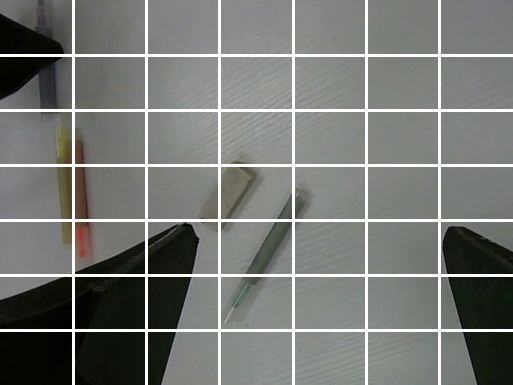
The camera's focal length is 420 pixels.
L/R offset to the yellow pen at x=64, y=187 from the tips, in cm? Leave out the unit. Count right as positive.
-21.9
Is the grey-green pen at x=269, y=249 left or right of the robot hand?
left
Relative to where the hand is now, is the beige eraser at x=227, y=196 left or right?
left
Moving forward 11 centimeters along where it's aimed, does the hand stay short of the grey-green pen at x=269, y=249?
No.
